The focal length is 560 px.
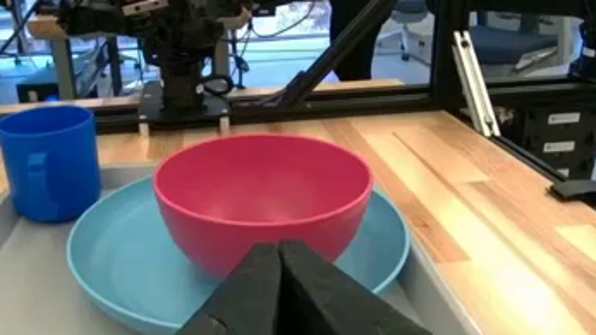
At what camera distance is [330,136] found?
73.1 centimetres

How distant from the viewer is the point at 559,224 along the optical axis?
0.512m

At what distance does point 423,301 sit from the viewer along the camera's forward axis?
400 millimetres

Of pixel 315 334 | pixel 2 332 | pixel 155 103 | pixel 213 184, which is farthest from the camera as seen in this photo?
pixel 155 103

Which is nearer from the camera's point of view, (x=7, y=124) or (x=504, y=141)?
(x=7, y=124)

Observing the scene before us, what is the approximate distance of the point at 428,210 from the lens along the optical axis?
537mm

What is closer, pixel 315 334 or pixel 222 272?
pixel 315 334

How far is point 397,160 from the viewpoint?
2.139ft

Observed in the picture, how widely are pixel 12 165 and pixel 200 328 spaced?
0.478 meters

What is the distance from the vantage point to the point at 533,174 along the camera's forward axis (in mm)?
612

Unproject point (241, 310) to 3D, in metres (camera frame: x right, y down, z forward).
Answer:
(-0.008, 0.019, 0.074)

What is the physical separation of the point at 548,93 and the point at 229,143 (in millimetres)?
603

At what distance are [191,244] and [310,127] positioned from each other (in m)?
0.426

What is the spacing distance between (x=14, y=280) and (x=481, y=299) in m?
0.353

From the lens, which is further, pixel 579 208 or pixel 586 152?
pixel 586 152

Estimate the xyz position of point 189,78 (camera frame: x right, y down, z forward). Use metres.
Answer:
(-0.146, -0.120, 0.735)

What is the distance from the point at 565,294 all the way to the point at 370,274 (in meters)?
0.137

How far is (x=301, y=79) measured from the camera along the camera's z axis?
79.8 cm

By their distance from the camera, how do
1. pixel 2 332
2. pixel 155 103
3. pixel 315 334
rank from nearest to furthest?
pixel 315 334, pixel 2 332, pixel 155 103

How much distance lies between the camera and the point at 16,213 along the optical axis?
511 millimetres

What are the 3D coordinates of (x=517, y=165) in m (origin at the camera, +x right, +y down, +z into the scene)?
(0.235, -0.002, 0.632)

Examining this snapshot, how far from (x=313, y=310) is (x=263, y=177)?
0.388 meters

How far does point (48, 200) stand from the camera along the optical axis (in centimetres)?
49.0
